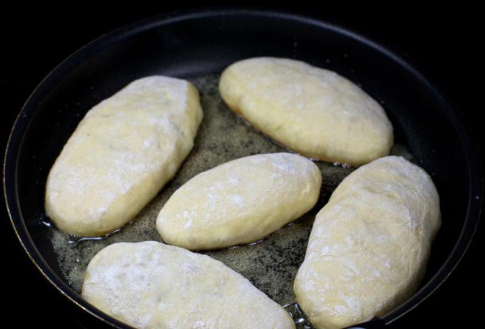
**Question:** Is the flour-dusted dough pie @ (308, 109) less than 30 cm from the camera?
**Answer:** Nope

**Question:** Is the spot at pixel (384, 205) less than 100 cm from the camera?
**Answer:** Yep

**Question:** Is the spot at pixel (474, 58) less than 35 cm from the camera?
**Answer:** Nope

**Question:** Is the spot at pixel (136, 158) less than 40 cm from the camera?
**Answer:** Nope

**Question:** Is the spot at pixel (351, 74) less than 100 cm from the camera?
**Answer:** Yep

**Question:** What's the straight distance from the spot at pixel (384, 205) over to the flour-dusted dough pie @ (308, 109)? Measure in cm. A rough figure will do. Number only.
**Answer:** 8

